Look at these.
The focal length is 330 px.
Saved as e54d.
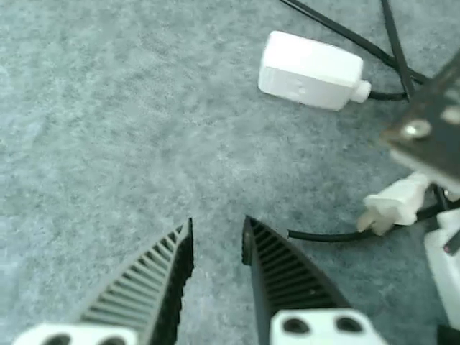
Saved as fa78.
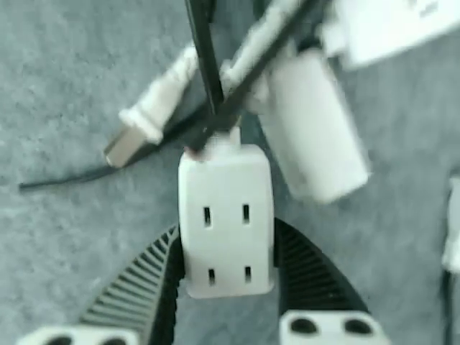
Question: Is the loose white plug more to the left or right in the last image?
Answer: Left.

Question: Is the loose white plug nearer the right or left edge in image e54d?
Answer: Right.

